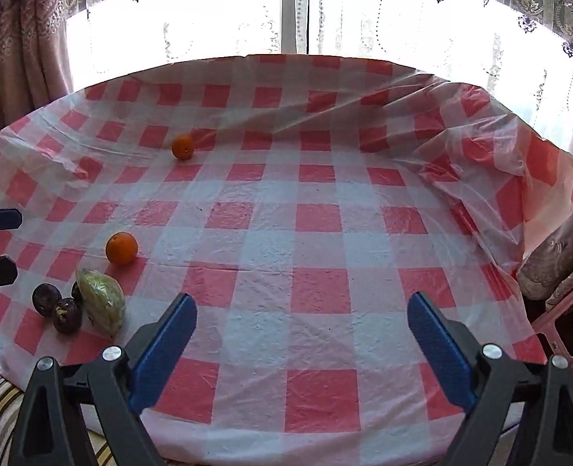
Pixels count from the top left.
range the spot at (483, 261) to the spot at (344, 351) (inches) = 8.4
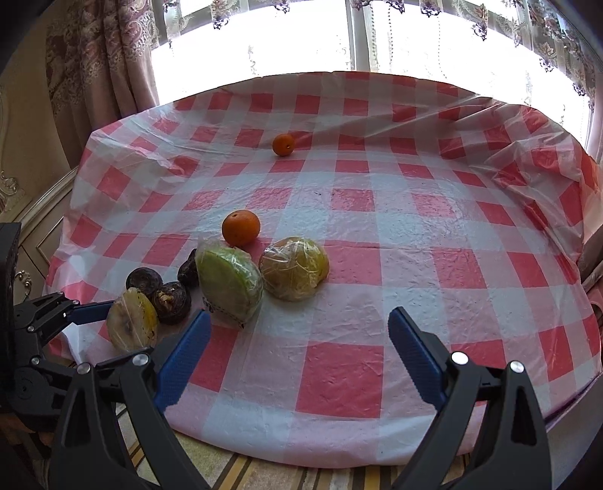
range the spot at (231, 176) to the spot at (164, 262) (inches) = 8.2
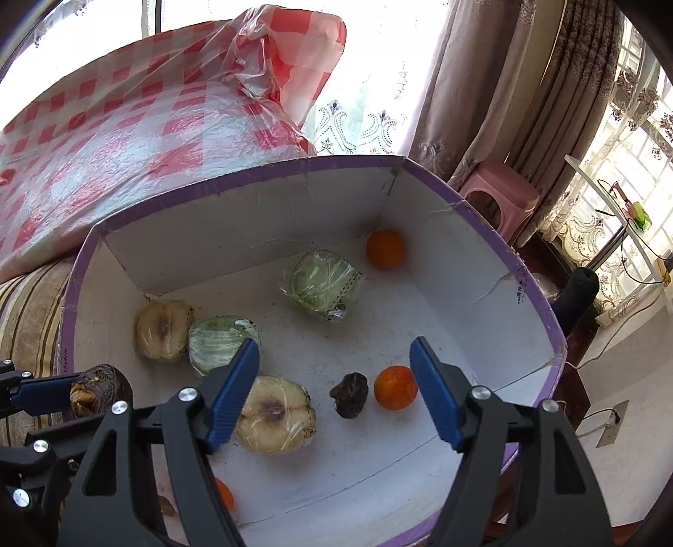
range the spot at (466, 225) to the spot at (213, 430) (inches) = 9.2
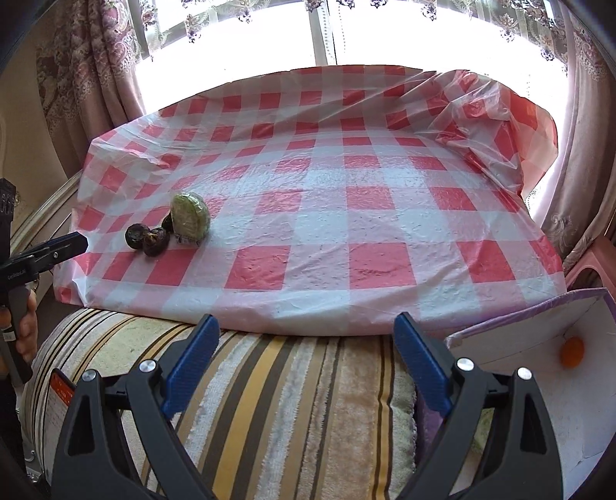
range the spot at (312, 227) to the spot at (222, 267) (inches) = 4.0
